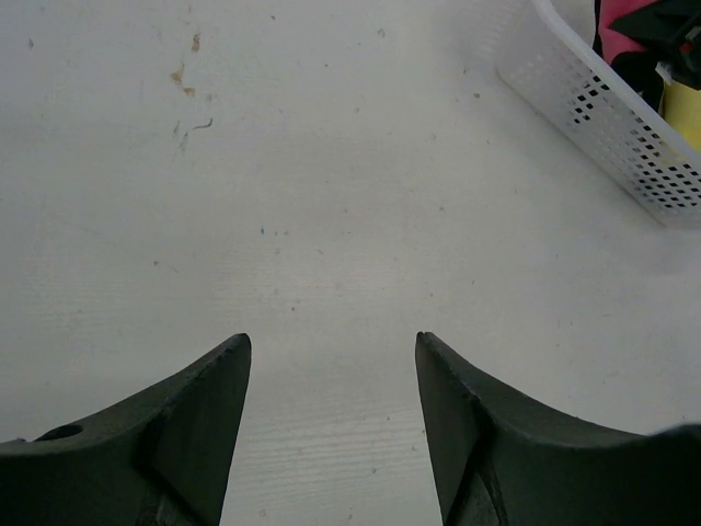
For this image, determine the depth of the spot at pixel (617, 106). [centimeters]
Roughly 35.3 cm.
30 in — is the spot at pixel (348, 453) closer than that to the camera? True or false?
true
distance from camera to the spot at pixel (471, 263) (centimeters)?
38.3 cm or so.
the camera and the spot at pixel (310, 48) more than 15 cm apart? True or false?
true
